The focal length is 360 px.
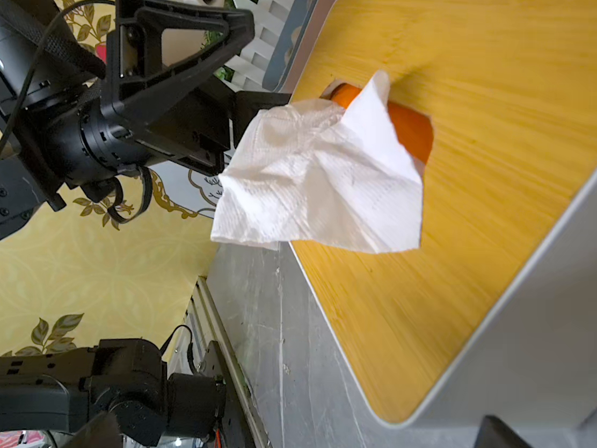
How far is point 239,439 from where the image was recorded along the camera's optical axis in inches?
13.82

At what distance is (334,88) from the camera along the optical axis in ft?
0.688

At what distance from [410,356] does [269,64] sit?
0.506m

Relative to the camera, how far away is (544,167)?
92mm

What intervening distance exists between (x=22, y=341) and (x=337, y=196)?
734mm

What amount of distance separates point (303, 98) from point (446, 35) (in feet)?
0.381

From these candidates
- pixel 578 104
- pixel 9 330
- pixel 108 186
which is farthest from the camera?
pixel 9 330

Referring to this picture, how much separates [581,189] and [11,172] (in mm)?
319

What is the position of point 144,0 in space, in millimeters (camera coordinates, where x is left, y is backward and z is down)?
(84, -195, -113)

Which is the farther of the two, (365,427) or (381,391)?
(365,427)

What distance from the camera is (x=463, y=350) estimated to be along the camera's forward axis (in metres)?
0.096

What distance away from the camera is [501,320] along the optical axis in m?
0.094

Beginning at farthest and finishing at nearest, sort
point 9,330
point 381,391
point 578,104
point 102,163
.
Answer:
point 9,330 → point 102,163 → point 381,391 → point 578,104

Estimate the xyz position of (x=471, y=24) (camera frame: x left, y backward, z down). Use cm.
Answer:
(-6.0, -12.7, -6.4)

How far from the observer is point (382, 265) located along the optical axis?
0.130 metres

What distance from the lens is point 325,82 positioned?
0.217 metres

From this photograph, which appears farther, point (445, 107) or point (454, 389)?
point (445, 107)

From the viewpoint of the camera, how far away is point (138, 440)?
0.380 meters

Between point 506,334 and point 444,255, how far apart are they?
0.025 meters

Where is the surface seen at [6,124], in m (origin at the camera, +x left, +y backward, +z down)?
(0.204, -0.247, -0.064)

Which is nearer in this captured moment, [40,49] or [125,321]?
[40,49]

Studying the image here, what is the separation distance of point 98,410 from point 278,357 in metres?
0.190

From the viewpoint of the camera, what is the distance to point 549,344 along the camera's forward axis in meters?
0.107
